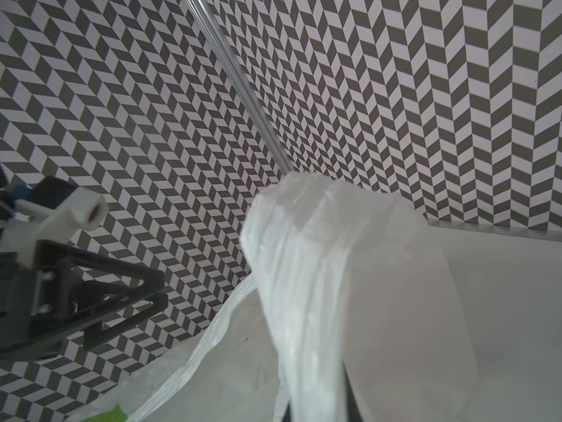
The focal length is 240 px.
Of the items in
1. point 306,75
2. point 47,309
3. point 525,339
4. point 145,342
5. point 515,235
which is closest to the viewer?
point 47,309

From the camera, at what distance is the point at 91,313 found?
7.27 inches

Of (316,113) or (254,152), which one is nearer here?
(316,113)

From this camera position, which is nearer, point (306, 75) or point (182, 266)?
point (306, 75)

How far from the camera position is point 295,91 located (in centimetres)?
54.2

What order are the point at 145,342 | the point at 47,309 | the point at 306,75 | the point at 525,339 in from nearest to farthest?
the point at 47,309 < the point at 525,339 < the point at 306,75 < the point at 145,342

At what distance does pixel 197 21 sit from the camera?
0.593 metres

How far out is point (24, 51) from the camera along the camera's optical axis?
46.0 centimetres

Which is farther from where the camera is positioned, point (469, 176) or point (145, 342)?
point (145, 342)

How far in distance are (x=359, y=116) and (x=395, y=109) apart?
0.078 meters

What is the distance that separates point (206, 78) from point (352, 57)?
386mm

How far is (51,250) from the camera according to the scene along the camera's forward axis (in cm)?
18.6

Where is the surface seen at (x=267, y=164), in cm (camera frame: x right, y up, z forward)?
(-3.5, 13.5, 75.5)

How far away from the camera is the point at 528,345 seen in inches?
10.02

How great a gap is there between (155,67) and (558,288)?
0.811 m

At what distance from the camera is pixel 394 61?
0.355m

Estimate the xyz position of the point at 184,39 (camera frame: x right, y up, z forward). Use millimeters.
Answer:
(-221, 375, 586)

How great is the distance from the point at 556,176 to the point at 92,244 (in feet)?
2.658

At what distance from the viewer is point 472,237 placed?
397 mm

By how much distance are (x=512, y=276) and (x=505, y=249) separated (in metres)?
0.052

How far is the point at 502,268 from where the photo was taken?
33.5cm

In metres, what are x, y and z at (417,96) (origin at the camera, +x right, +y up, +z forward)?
(0.221, 0.172, 0.360)

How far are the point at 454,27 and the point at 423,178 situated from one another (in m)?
0.231
